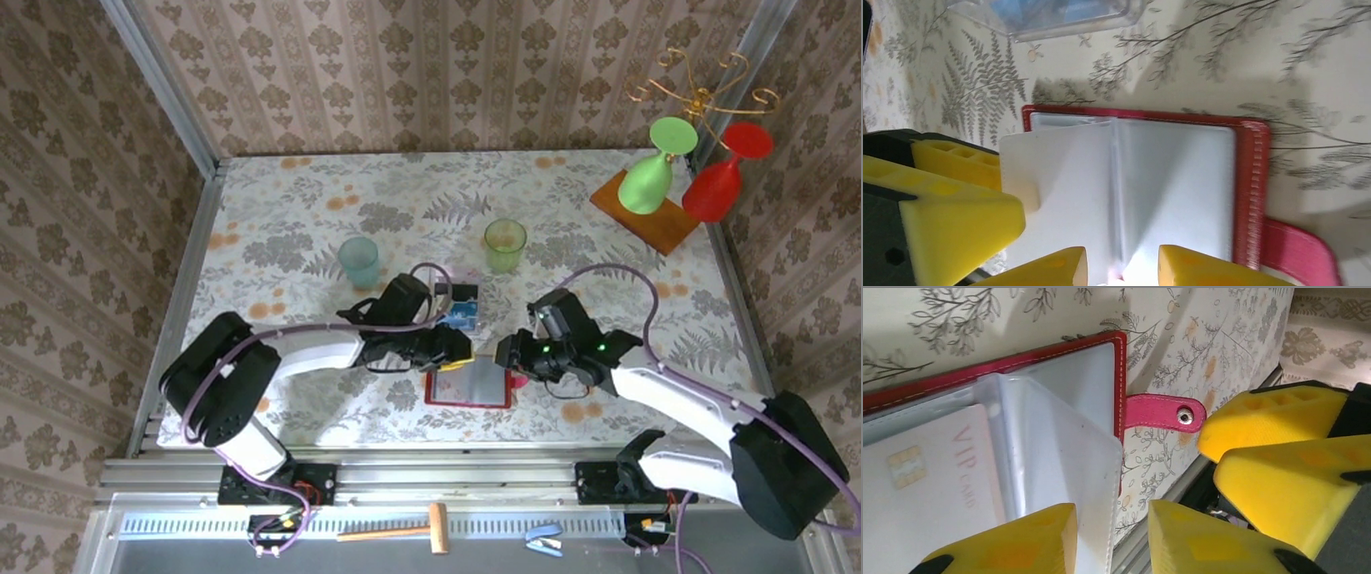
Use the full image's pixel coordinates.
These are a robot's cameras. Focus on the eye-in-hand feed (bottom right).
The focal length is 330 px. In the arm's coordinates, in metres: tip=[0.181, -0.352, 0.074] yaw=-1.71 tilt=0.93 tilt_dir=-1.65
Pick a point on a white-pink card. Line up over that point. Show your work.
White-pink card: at (928, 490)
Spot straight below the gripper: (999, 457)
Offset right in the picture ≈ -0.026 m
Offset up in the picture ≈ 0.000 m
Picture right, in the arm's axes = (cos(yaw), sin(yaw)) = (cos(-1.71), sin(-1.71)) = (-0.139, -0.990)
Picture up, in the arm's axes = (-sin(yaw), cos(yaw)) = (0.990, -0.139)
Move = offset right × picture right + offset up × picture up = -0.026 × (-0.139, -0.990) + 0.000 × (0.990, -0.139) = (0.004, 0.026) m
Target = tip + move = (0.181, -0.352) + (0.004, 0.026) = (0.185, -0.326) m
Length of the move = √(0.004² + 0.026²) = 0.026 m
Lined up before the move (within 0.02 m)? 0.026 ≥ 0.02, so no
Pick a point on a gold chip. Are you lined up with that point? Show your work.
Gold chip: at (905, 464)
Spot straight below the gripper: (999, 457)
Offset right in the picture ≈ -0.030 m
Offset up in the picture ≈ 0.012 m (as if seen from straight overhead; perspective puts the point's pixel below the landing spot)
Picture right, in the arm's axes = (cos(yaw), sin(yaw)) = (cos(-1.71), sin(-1.71)) = (-0.139, -0.990)
Picture up, in the arm's axes = (-sin(yaw), cos(yaw)) = (0.990, -0.139)
Move = offset right × picture right + offset up × picture up = -0.030 × (-0.139, -0.990) + 0.012 × (0.990, -0.139) = (0.016, 0.028) m
Target = tip + move = (0.181, -0.352) + (0.016, 0.028) = (0.197, -0.324) m
Length of the move = √(0.016² + 0.028²) = 0.032 m
Lined up (within 0.02 m)? 0.032 ≥ 0.02, so no
